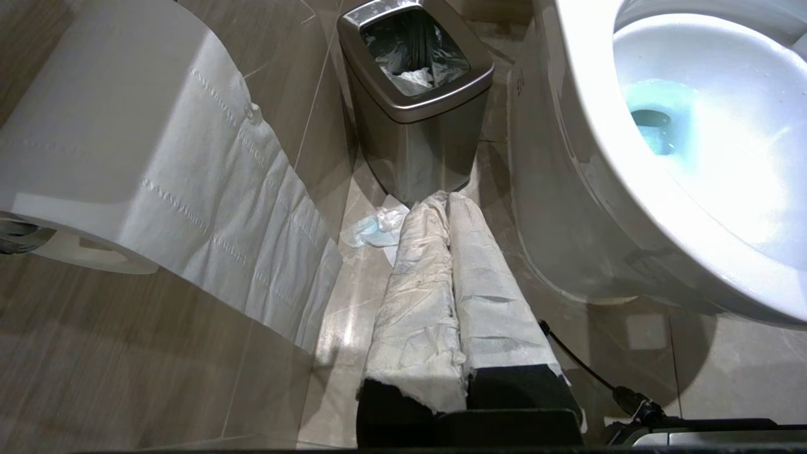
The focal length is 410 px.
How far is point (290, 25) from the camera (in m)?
0.481
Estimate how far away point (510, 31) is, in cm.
102.9
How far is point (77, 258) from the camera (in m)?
0.176
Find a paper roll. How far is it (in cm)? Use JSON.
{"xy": [144, 164], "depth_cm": 15.3}
